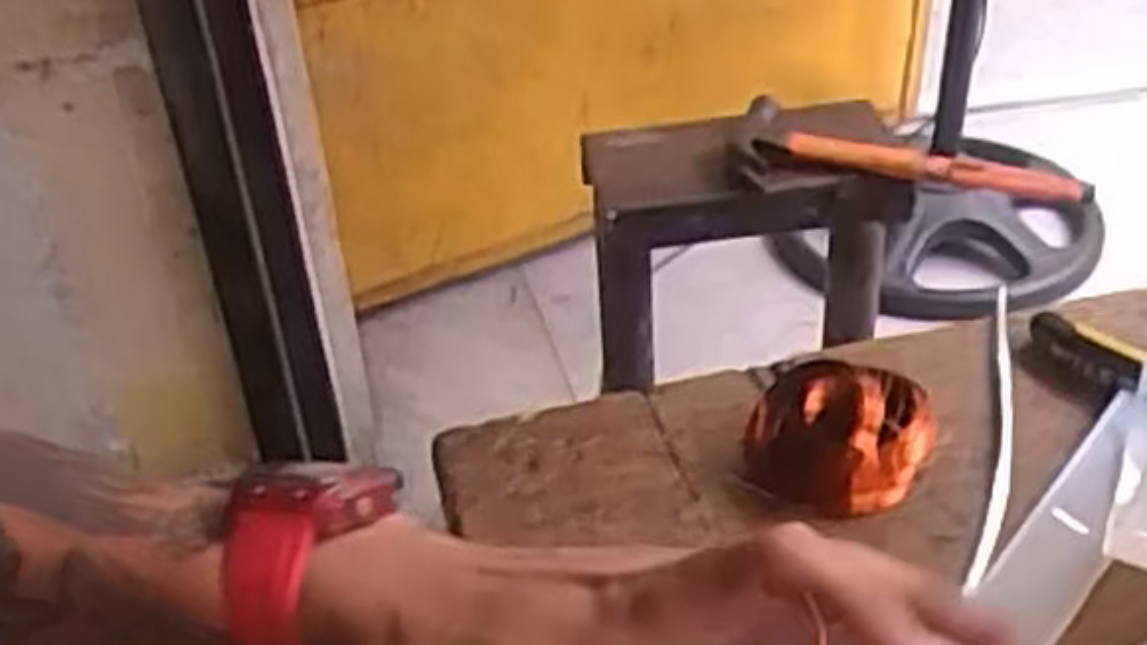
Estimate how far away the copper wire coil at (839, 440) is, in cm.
50.4
